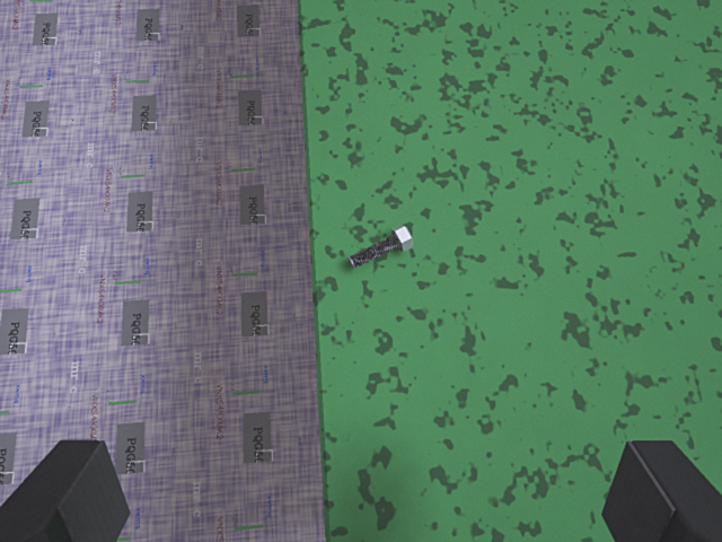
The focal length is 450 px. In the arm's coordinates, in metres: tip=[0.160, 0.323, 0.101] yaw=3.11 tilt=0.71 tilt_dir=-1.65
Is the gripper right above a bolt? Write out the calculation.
Bolt: pixel (384, 246)
Where the gripper would land if it went straight down: (356, 435)
Error right in the picture ≈ 0.010 m
Error up in the picture ≈ 0.072 m
Picture right, in the arm's axes = (cos(yaw), sin(yaw)) = (cos(3.11), sin(3.11)) = (-1.000, 0.032)
Picture up, in the arm's axes = (-sin(yaw), cos(yaw)) = (-0.032, -1.000)
Move = error right × picture right + error up × picture up = 0.010 × (-1.000, 0.032) + 0.072 × (-0.032, -1.000) = (-0.012, -0.072) m
Target = tip + move = (0.160, 0.323) + (-0.012, -0.072) = (0.148, 0.251) m
Length of the move = √((-0.012)² + (-0.072)²) = 0.073 m
Lined up (within 0.02 m)? 0.073 ≥ 0.02, so no
